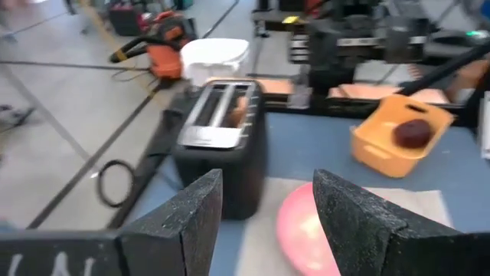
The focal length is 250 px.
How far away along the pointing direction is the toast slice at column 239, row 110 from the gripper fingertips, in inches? 12.9
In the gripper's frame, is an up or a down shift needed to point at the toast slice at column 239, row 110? down
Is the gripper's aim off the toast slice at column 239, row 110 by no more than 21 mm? No.
